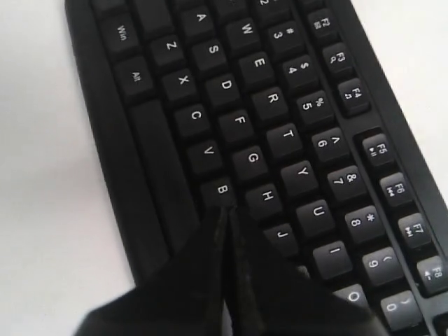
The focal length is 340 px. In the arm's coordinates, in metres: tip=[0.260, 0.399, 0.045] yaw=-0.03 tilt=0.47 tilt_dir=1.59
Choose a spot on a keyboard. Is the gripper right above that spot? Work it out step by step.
Keyboard: at (257, 105)
Spot straight below the gripper: (227, 237)
Error right in the image ≈ 0.013 m
Error up in the image ≈ 0.062 m
Image right, in the arm's axes = (cos(yaw), sin(yaw)) = (cos(-0.03), sin(-0.03)) = (1.000, -0.030)
Image up, in the arm's axes = (-sin(yaw), cos(yaw)) = (0.030, 1.000)
Move = error right · image right + error up · image up = 0.013 · (1.000, -0.030) + 0.062 · (0.030, 1.000) = (0.015, 0.062) m
New position = tip + move = (0.260, 0.399) + (0.015, 0.062) = (0.275, 0.461) m
Distance to move = √(0.015² + 0.062²) = 0.064 m
Lined up (within 0.02 m)? 0.064 ≥ 0.02, so no
